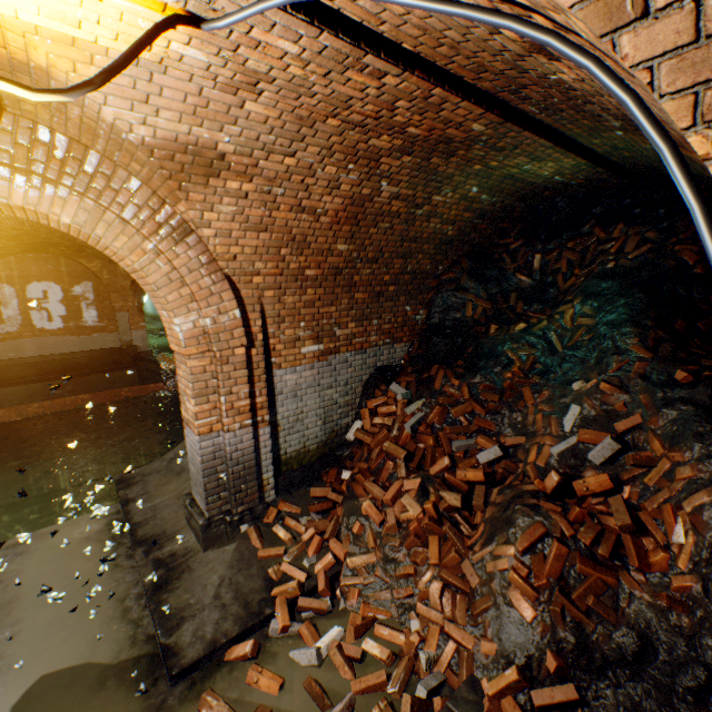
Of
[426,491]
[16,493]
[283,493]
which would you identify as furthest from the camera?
[16,493]

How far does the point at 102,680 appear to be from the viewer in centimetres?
320

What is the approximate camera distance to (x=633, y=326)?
4.09 metres

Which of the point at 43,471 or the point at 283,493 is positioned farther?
the point at 43,471

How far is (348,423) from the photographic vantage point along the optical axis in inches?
234

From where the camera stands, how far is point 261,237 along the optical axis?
4082mm

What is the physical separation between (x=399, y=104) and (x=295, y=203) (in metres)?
1.64

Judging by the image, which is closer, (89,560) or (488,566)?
(488,566)

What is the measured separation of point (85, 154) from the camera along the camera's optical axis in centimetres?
314

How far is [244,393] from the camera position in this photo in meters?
4.42

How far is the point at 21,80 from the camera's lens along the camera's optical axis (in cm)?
237

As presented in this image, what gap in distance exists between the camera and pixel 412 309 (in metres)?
6.43

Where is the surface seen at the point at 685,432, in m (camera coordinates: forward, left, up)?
(2.99, -2.77, -0.64)

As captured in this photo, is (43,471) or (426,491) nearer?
(426,491)

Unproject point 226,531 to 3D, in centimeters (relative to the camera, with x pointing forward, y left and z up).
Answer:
(457, 166, -225)

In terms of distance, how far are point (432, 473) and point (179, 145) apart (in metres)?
4.35

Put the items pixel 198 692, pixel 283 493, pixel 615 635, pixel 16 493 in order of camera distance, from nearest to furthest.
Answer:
pixel 615 635 → pixel 198 692 → pixel 283 493 → pixel 16 493

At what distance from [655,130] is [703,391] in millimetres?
3109

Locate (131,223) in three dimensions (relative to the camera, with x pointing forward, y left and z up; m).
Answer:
(3.45, 2.17, 1.29)

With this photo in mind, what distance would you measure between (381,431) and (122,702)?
3.56 m

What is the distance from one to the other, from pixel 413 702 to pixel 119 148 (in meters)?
5.12

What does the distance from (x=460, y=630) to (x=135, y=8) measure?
4.90 m

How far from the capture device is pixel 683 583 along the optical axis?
2625mm
